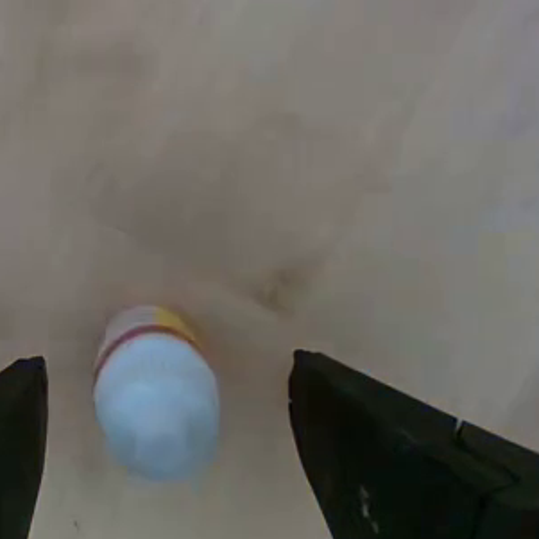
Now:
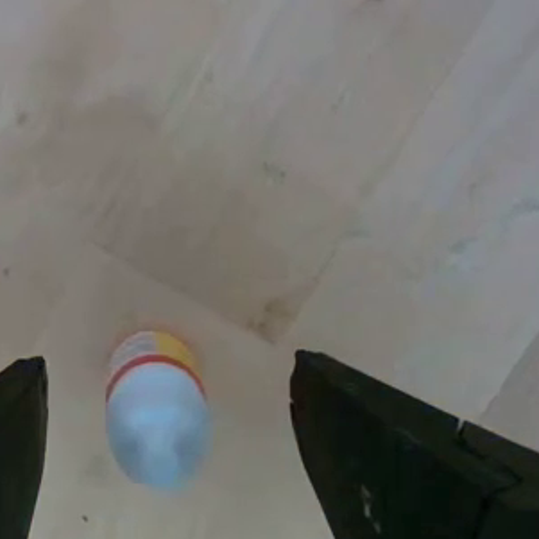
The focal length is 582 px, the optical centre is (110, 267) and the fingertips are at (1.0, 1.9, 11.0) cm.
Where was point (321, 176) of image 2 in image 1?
[330, 129]
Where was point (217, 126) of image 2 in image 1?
[213, 74]
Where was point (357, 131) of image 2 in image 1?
[368, 78]
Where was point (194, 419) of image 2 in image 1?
[200, 401]
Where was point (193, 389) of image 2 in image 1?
[199, 365]
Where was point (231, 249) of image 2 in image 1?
[234, 212]
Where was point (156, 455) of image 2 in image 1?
[156, 440]
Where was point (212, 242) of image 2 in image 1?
[212, 204]
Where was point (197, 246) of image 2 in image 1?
[196, 209]
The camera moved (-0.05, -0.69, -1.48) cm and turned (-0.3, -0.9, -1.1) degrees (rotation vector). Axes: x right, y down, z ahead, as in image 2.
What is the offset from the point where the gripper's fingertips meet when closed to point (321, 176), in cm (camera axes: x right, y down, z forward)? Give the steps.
In image 1: (330, 129)
Lens distortion: small
With the camera's turn undone = (330, 129) rotated by (0.3, 0.9, 1.1) degrees = (343, 129)
Disparity in y = 129 − 176 = -47 px
Pixels from centre = 129 − 267 = -138 px
Depth = (focal length × move down − pixels from centre × move ahead) ÷ disparity = (582 × (-0.69) − (-138) × (-1.48)) ÷ (-47) = (-401.58 − 204.24) ÷ (-47) = -605.82 ÷ (-47) = 12.9 cm
Right of the camera = (x − centre x) × depth ÷ focal length = (321 − 110) × 12.9 ÷ 582 = 4.7 cm
Down from the camera = (y − centre y) × depth ÷ focal length = (176 − 267) × 12.9 ÷ 582 = -2.0 cm
Offset = (right, down, depth) − fingertips = (4.7, -2.0, 12.9) − (1.0, 1.9, 11.0) = (3.7, -3.9, 1.9) cm
Between the fingers? no
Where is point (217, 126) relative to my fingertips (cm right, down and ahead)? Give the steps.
In image 1: (213, 74)
Lens distortion: small
With the camera's turn undone = (213, 74) rotated by (0.3, 0.9, 1.1) degrees = (226, 72)
Disparity in y = 72 − 126 = -54 px
Pixels from centre = 72 − 267 = -195 px
Depth = (focal length × move down − pixels from centre × move ahead) ÷ disparity = (582 × (-0.69) − (-195) × (-1.48)) ÷ (-54) = (-401.58 − 288.6) ÷ (-54) = -690.18 ÷ (-54) = 12.8 cm
Right of the camera = (x − centre x) × depth ÷ focal length = (217 − 110) × 12.8 ÷ 582 = 2.4 cm
Down from the camera = (y − centre y) × depth ÷ focal length = (126 − 267) × 12.8 ÷ 582 = -3.1 cm
Offset = (right, down, depth) − fingertips = (2.4, -3.1, 12.8) − (1.0, 1.9, 11.0) = (1.4, -5.0, 1.8) cm
Between the fingers? no
